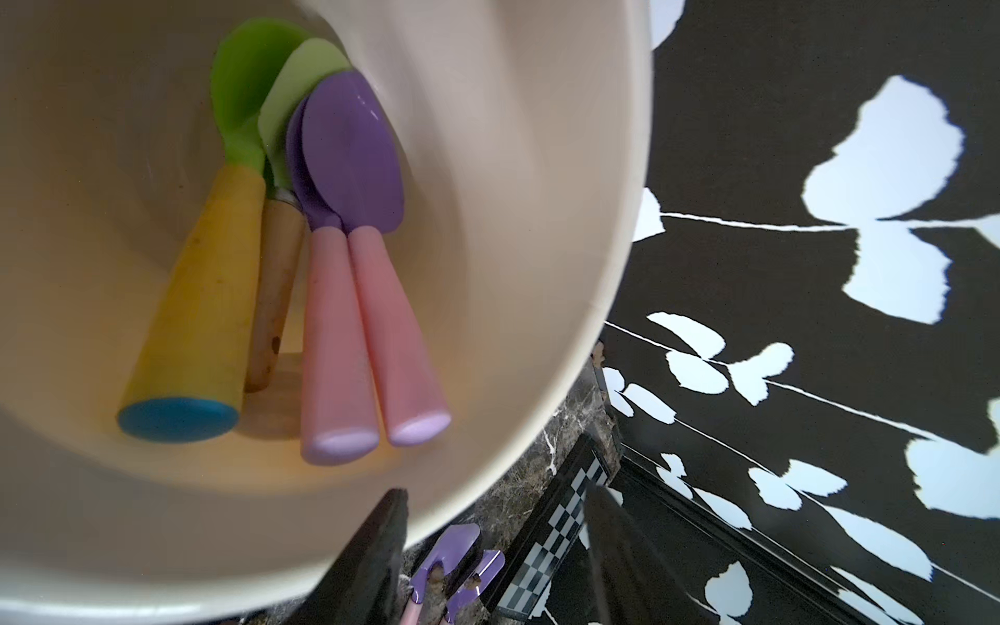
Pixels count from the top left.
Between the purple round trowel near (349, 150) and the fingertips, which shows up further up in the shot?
the purple round trowel near (349, 150)
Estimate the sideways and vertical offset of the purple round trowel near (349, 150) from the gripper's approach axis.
left 7.7 cm; up 7.1 cm
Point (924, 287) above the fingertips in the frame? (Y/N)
Y
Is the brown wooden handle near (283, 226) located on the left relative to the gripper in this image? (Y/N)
Y
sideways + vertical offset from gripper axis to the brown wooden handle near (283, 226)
left 9.5 cm; up 4.5 cm
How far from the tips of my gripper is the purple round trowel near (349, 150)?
17.7 cm
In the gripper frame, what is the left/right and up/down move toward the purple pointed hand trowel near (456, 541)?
left 4.2 cm; down 34.9 cm
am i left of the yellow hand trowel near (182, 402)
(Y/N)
N
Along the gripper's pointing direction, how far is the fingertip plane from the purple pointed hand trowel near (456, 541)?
19.8 cm
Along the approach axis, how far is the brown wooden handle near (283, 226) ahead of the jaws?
9.6 cm
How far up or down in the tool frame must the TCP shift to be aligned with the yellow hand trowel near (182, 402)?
up 2.7 cm
